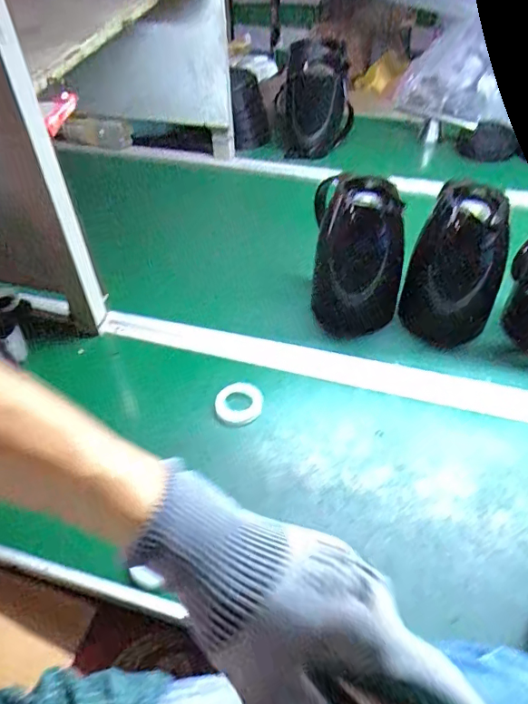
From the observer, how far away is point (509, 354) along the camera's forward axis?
0.735m

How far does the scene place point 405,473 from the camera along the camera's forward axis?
0.585 metres

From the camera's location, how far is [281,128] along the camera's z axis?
45.76 inches

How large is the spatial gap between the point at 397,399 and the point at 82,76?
81.8 centimetres

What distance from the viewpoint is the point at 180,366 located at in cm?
70.0

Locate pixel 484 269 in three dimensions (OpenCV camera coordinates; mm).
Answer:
(299, -112, 689)

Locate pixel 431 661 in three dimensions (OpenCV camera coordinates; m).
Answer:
(0.071, 0.131, 0.215)

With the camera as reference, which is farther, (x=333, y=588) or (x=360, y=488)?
(x=360, y=488)

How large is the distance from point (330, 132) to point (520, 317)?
682mm

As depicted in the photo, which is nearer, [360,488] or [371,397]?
[360,488]

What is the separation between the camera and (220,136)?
111.1 cm

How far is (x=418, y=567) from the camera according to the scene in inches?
20.28

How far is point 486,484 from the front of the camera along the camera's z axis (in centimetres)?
57.4

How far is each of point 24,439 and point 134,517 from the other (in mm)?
66

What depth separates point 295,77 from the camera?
1080 millimetres

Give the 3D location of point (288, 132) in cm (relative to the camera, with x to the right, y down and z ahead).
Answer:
(5.7, -50.0, 115.5)

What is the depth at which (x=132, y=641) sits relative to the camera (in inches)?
21.34

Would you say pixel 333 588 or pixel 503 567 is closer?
pixel 333 588

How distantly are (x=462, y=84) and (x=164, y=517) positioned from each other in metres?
1.975

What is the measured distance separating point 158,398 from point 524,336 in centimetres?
51.8

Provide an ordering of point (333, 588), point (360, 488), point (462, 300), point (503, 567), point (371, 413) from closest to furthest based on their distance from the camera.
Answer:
point (333, 588) < point (503, 567) < point (360, 488) < point (371, 413) < point (462, 300)

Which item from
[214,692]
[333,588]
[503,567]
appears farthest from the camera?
[503,567]

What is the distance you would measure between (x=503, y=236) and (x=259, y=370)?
36.3 cm
